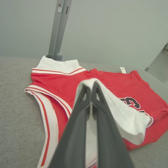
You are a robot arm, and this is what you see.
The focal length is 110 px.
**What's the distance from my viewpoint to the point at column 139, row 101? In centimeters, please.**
34.4 centimeters

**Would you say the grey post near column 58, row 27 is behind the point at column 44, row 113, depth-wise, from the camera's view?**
yep

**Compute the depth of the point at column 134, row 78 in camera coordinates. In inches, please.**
18.1 inches

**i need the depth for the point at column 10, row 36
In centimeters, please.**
52.9 centimeters

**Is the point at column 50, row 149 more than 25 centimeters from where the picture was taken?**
nope

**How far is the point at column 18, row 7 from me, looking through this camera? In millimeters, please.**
469 millimeters

